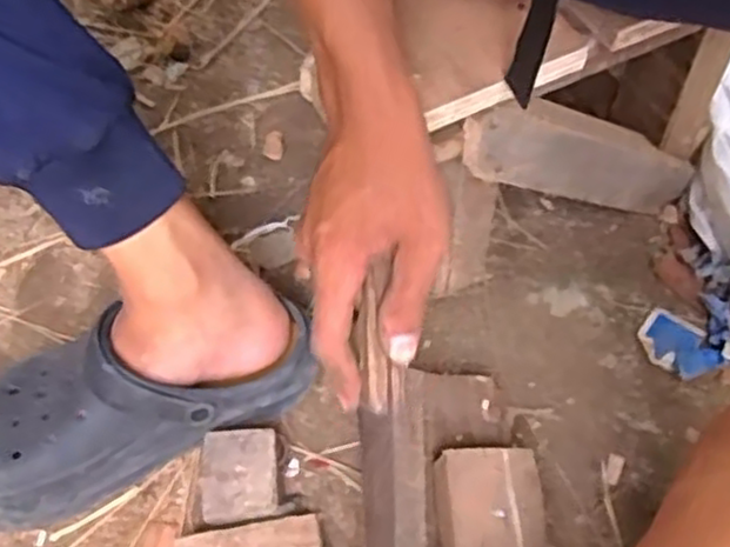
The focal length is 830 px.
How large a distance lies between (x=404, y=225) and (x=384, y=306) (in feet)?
0.145

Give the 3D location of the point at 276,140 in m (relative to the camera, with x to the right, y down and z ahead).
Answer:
(-0.084, -0.126, 0.781)

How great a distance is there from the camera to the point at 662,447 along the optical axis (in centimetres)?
62.6

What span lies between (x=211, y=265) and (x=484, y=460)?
8.65 inches

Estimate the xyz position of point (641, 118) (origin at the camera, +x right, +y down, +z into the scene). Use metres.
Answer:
(0.223, -0.125, 0.677)

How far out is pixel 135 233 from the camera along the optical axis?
1.723 ft

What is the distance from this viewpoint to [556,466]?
61.2cm

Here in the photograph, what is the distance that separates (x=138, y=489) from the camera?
1.979ft

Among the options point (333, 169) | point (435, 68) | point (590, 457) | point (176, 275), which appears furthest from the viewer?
point (590, 457)

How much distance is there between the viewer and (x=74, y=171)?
0.495 meters

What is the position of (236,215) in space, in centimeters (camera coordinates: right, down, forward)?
(-11.5, -5.2, 74.1)

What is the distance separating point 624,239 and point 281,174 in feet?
1.026

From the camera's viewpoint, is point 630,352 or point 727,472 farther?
point 630,352

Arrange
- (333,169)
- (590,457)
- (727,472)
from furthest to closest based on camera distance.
(590,457) > (333,169) > (727,472)

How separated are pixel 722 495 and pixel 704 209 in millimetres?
472

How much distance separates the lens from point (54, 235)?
2.410 feet

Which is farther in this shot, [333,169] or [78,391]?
[78,391]

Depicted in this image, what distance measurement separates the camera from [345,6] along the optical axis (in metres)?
0.376

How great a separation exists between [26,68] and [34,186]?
7.7 centimetres

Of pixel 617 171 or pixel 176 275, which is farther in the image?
pixel 617 171

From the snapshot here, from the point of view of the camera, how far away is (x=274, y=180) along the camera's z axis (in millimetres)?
767

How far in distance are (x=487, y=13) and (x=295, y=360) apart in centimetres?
27.3

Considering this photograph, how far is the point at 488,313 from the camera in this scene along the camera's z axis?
2.180 feet
